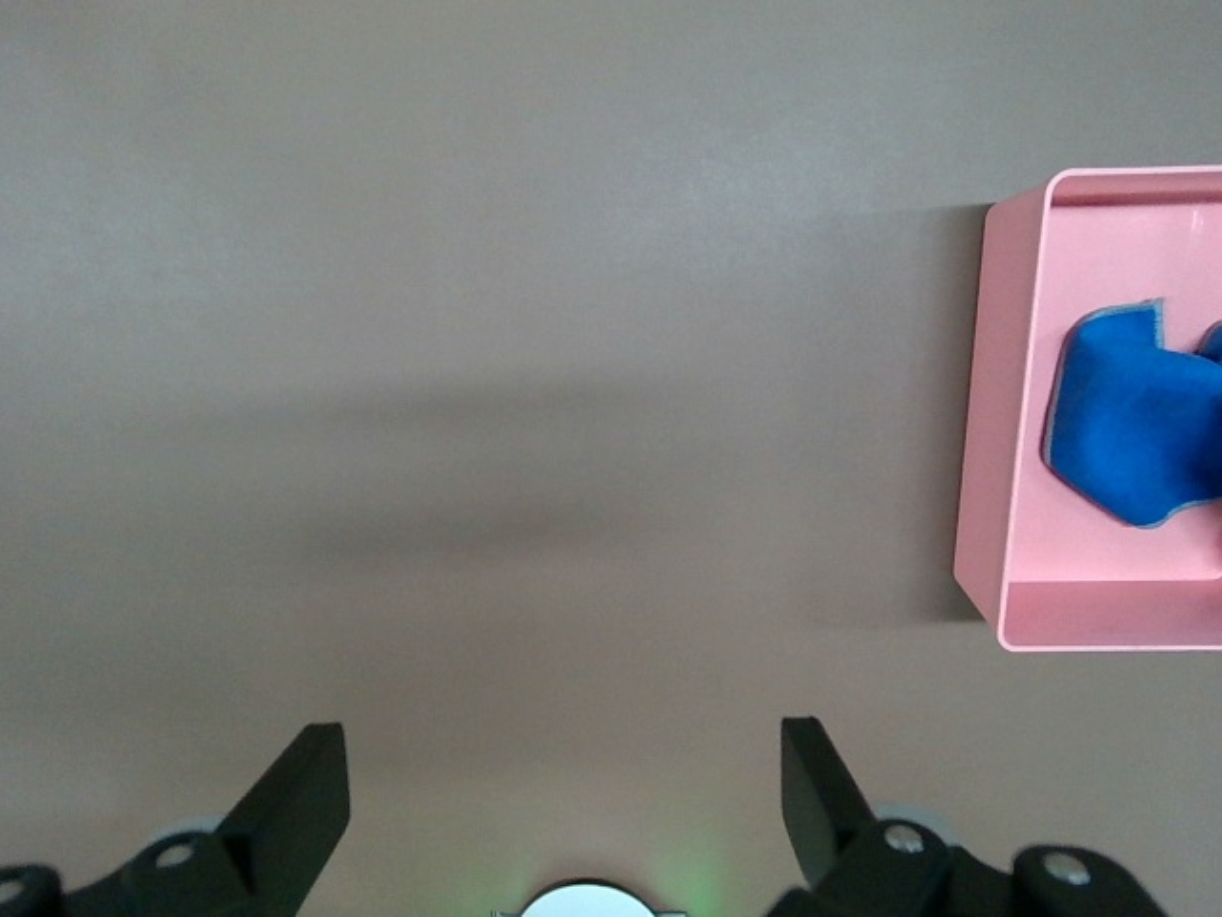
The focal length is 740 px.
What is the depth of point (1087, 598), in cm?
58.9
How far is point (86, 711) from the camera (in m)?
0.67
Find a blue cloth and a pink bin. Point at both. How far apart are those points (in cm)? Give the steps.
Blue cloth: pixel (1135, 415), depth ≈ 54.1 cm
Pink bin: pixel (1058, 574), depth ≈ 61.4 cm
Gap across the image ≈ 12.9 cm
Depth gap = 61.4 - 54.1 = 7.3 cm
Total distance = √(gap across the image² + depth gap²) = √(12.9² + 7.3²) = 14.8 cm
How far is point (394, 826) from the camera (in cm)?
69.0
